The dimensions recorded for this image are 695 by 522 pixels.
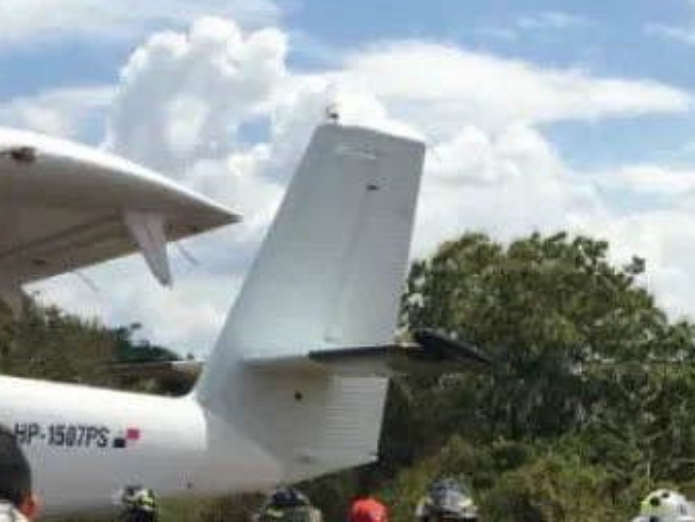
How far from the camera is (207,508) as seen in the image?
29151 mm

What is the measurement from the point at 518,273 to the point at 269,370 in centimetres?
1688

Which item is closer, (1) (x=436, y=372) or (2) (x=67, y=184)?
(2) (x=67, y=184)

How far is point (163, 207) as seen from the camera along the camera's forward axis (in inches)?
296

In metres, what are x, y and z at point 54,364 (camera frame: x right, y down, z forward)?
(-6.77, 2.38, 38.95)

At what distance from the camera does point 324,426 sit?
61.0ft

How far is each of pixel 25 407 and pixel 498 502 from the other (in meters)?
10.3

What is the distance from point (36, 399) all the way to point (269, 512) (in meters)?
9.43

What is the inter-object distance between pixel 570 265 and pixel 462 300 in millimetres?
2308

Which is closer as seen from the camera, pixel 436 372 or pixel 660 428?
pixel 436 372

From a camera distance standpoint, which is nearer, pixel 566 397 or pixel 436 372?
pixel 436 372

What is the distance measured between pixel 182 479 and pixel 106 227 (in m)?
9.86

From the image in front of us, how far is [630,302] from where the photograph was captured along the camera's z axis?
35001 millimetres

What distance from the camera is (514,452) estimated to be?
30.0 m

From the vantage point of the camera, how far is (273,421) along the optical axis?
1840cm

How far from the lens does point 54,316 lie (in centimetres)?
4354

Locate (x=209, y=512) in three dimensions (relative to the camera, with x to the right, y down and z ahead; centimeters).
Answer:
(-238, 434, 2907)

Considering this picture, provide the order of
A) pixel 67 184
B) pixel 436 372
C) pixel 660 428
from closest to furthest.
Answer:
1. pixel 67 184
2. pixel 436 372
3. pixel 660 428

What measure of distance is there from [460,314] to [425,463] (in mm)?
4611

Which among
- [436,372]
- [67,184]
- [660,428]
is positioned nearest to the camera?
[67,184]

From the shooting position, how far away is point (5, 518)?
3475 mm

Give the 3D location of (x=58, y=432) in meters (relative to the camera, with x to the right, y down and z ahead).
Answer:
(-2.94, 1.74, 17.13)

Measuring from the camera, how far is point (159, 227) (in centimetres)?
761
